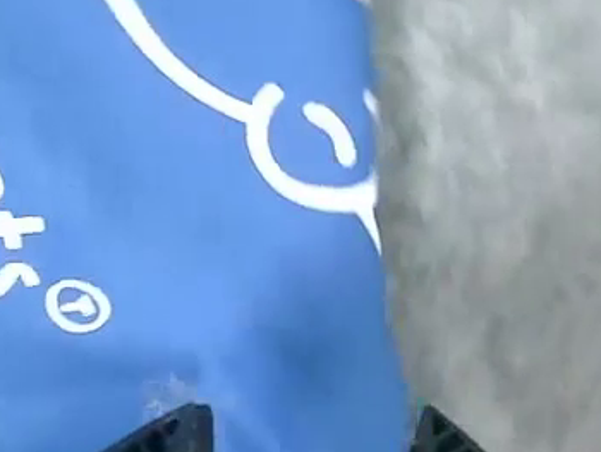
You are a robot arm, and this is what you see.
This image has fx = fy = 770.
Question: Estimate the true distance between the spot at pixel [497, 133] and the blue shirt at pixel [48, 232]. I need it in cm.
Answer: 9.8

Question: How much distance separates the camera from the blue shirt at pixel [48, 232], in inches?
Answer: 6.1

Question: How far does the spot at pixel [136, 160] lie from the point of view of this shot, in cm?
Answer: 15.4

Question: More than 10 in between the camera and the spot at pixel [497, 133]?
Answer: No

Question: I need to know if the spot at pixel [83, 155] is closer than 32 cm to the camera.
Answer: Yes

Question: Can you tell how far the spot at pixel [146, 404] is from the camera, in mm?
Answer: 161

